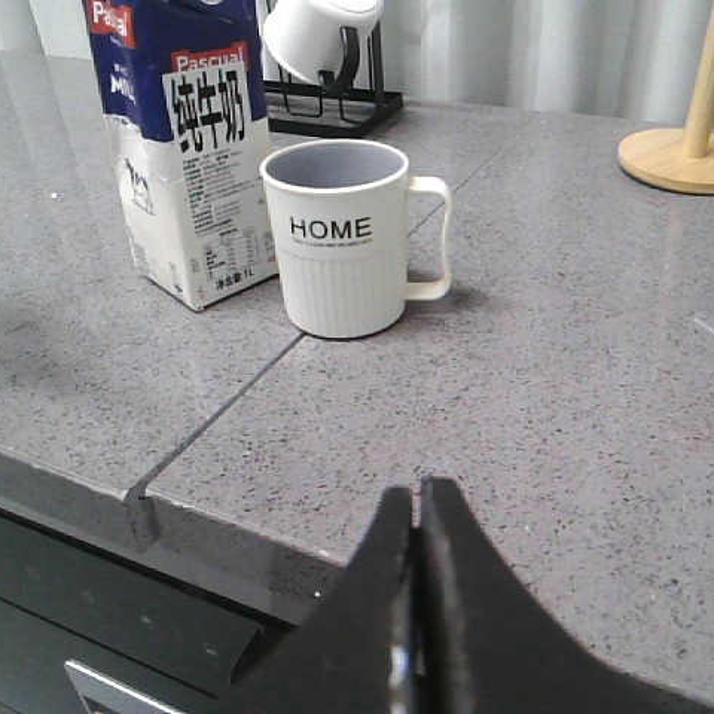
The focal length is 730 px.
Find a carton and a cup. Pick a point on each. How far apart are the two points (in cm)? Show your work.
Carton: pixel (177, 63), depth ≈ 38.7 cm
Cup: pixel (336, 192), depth ≈ 38.2 cm
Offset across the image ≈ 10.8 cm
Depth offset = 38.7 − 38.2 = 0.5 cm
Total distance = √(offset across the image² + depth offset²) = √(10.8² + 0.5²) = 10.8 cm
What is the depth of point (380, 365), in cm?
41.8
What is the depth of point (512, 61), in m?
0.80
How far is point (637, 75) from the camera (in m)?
0.78
